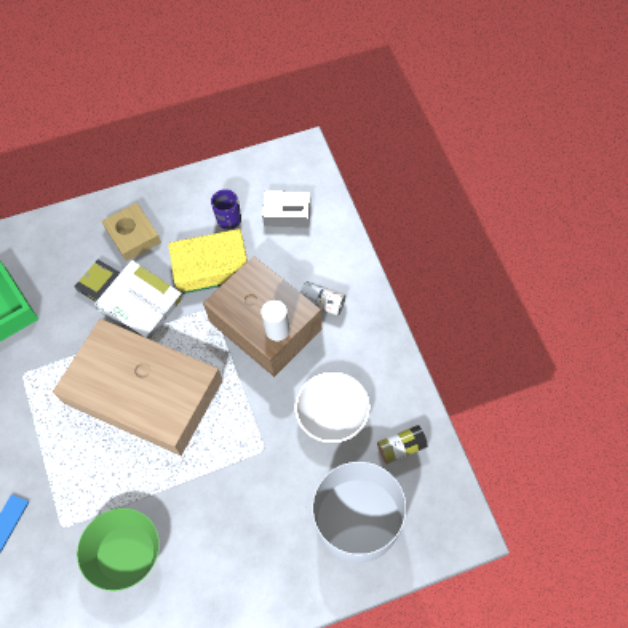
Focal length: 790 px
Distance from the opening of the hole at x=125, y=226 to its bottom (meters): 0.018m
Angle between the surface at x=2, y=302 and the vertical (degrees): 90°
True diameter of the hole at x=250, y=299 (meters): 0.018m
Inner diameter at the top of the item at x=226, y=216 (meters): 0.035m
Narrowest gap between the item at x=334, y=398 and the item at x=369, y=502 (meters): 0.046m
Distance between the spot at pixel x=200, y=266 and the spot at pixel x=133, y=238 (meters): 0.122m
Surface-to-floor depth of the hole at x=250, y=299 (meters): 0.004m
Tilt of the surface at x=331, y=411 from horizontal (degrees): 0°
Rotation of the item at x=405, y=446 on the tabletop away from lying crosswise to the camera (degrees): 22°
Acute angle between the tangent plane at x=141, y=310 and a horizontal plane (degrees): 13°
